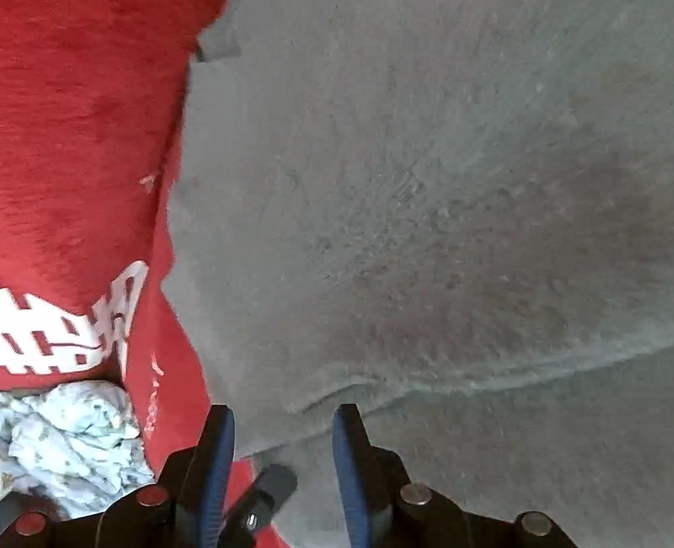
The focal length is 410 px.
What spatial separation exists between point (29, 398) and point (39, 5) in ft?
2.91

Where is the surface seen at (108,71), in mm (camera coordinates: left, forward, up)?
(124, 189, 120)

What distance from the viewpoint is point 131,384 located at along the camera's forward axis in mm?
689

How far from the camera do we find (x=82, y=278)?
0.37 metres

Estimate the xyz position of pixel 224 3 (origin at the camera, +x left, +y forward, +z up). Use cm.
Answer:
(5.9, 19.9, 16.2)

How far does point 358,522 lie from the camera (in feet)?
0.24

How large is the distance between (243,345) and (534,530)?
7.01 inches

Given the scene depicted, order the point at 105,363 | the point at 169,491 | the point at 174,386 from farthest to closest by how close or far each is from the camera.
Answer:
the point at 105,363 > the point at 174,386 > the point at 169,491

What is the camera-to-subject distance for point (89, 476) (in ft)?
2.32

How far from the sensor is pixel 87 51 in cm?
16.7

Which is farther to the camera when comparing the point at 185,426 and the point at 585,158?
the point at 185,426

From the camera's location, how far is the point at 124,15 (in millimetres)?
163

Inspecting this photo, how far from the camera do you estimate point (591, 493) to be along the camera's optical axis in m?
0.10

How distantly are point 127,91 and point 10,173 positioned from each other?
96 mm

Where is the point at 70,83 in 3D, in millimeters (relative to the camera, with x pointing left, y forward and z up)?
(142, 177, 111)

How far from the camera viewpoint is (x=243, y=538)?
0.13m

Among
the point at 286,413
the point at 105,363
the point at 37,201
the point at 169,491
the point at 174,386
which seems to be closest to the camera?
the point at 169,491

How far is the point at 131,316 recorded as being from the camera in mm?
535

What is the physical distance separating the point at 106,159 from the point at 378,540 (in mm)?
285

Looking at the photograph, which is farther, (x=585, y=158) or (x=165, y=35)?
(x=165, y=35)

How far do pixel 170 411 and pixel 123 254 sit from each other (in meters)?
0.23

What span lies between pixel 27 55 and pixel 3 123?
5.0 cm

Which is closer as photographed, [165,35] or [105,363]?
[165,35]
